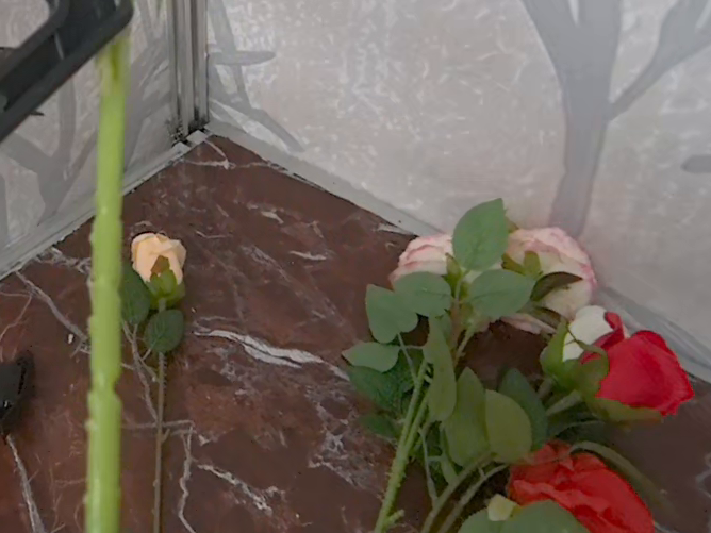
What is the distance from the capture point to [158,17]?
0.742m

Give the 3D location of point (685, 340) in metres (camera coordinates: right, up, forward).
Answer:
(0.225, -0.044, 0.671)

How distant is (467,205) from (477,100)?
99 mm

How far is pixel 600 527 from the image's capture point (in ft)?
1.609

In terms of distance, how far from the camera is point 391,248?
27.50 inches

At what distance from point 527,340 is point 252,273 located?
0.212m

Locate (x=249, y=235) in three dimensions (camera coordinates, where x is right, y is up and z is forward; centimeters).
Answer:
(-9.9, 2.6, 68.4)

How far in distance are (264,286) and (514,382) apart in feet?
0.668

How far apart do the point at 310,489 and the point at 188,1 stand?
47.3cm

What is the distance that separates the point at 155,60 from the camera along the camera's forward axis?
30.22 inches

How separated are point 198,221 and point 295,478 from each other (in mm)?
259

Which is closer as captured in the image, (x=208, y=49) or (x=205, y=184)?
(x=205, y=184)

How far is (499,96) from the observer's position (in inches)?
25.46

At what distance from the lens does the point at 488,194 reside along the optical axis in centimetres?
70.3

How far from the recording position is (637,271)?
0.667 metres

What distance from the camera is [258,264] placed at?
66.2 centimetres

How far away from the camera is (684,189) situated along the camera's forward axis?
2.013ft

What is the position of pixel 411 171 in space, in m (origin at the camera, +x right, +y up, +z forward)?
(0.044, 0.085, 0.733)

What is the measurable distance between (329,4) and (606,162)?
0.250 meters
